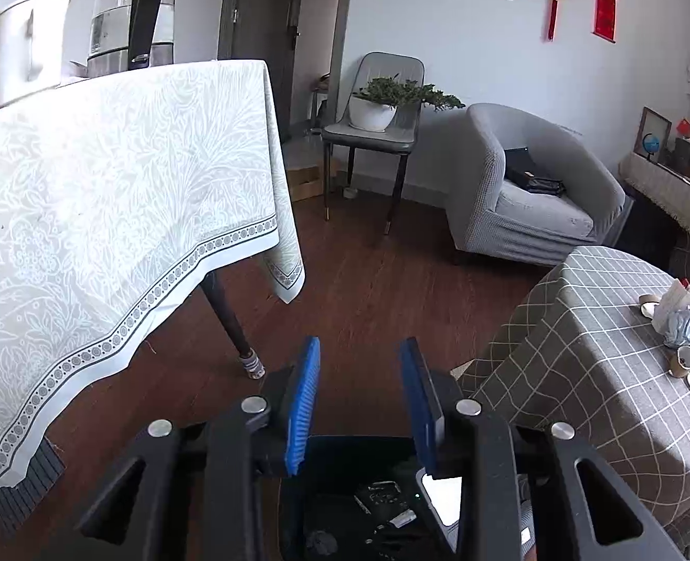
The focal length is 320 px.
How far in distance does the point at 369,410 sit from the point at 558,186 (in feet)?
3.990

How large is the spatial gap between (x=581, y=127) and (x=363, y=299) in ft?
4.932

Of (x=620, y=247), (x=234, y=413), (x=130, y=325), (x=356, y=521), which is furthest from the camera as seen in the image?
(x=620, y=247)

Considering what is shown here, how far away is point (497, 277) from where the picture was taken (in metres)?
1.260

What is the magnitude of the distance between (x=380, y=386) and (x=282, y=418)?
78.5cm

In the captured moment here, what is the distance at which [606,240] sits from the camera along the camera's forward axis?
1351 millimetres

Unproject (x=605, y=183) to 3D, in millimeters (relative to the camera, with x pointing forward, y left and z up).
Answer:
(961, -1072, 384)

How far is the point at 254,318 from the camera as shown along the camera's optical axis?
38.32 inches

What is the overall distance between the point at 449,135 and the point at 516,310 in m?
1.346

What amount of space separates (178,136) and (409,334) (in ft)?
2.779

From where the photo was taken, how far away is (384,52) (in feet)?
4.518

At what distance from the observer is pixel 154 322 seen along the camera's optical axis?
1.083ft

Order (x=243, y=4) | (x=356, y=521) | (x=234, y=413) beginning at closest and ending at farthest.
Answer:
(x=234, y=413), (x=356, y=521), (x=243, y=4)

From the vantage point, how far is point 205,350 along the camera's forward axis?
0.851 metres

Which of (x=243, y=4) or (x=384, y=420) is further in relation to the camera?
(x=243, y=4)

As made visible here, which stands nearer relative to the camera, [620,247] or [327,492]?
[327,492]

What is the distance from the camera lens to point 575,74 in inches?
43.23

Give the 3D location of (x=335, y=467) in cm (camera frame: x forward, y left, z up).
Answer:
(48.1, 1.9, -31.7)

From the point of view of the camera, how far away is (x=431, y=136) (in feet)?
5.088

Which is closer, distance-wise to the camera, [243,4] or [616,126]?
[616,126]

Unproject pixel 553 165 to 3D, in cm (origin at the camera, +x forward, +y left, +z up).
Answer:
(124.6, -100.5, 54.4)

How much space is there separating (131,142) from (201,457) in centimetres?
29.1

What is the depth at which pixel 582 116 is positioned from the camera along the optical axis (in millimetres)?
1212
